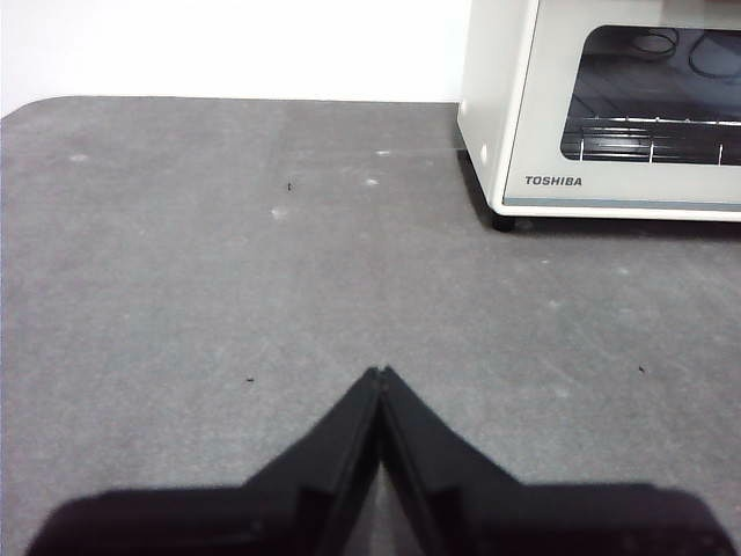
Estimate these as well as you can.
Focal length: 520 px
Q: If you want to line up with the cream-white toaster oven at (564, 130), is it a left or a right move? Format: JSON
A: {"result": "right"}
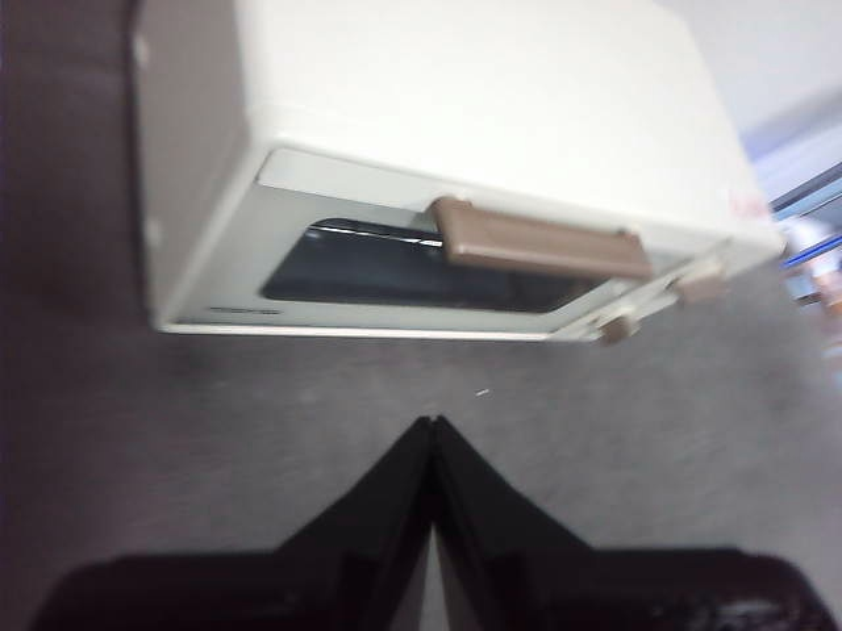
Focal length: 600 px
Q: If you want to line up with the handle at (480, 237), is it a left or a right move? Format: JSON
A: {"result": "right"}
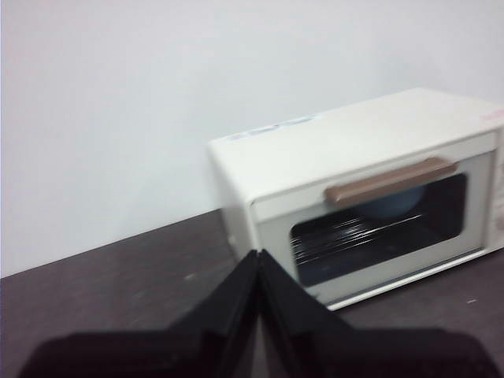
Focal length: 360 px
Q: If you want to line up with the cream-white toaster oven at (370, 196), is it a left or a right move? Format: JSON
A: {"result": "right"}
